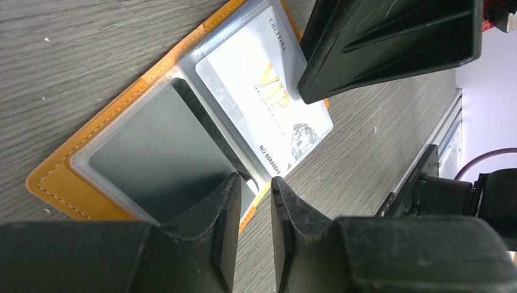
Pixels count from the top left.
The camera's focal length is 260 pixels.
- the pale card at pixel (268, 97) side-to-side offset relative to the gripper (inches; count left as positive): -0.3
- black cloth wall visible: NO
- left or right from the gripper to the dark-backed sleeve at pixel (147, 159): left
